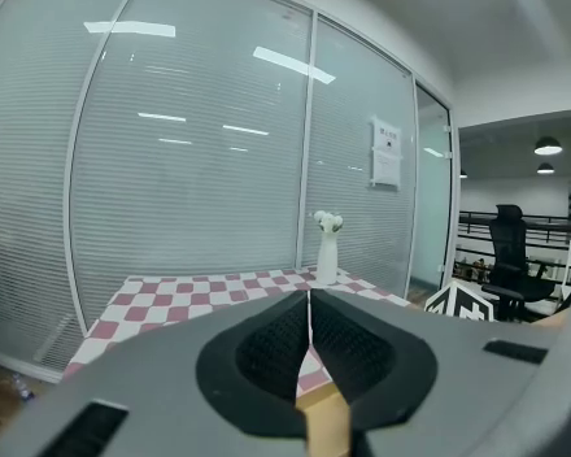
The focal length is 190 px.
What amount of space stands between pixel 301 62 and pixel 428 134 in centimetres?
149.2

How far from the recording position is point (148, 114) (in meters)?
0.662

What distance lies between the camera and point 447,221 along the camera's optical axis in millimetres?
1849

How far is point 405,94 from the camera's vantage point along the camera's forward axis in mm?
1231

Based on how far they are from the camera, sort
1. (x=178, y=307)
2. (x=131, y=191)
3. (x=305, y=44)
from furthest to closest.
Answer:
(x=305, y=44), (x=131, y=191), (x=178, y=307)

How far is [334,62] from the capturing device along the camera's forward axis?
93.4 cm

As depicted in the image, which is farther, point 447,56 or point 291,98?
point 447,56

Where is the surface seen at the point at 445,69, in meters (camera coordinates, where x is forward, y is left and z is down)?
(1.476, -2.043, -1.935)

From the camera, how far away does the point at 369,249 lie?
128.8 centimetres

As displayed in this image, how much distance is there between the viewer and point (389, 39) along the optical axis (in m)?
1.076

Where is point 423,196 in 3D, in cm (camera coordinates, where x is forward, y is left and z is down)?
(154.2, -127.6, -25.2)

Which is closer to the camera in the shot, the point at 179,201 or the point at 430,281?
the point at 179,201

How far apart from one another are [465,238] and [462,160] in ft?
11.515

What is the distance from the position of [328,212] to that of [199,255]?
27.96 inches

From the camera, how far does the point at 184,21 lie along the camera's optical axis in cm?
58.6

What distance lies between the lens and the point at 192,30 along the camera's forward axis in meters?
0.616

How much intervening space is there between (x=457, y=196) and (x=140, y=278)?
9.447 feet

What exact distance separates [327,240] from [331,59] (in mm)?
1122

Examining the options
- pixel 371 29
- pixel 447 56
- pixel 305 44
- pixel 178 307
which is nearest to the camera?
pixel 178 307

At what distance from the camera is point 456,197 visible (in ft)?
5.903

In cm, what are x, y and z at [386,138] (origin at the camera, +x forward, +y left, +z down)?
(119.6, -72.8, -63.4)

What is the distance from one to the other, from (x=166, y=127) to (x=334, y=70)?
40.30 inches

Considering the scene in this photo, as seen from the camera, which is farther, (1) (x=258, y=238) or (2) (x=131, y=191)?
(1) (x=258, y=238)
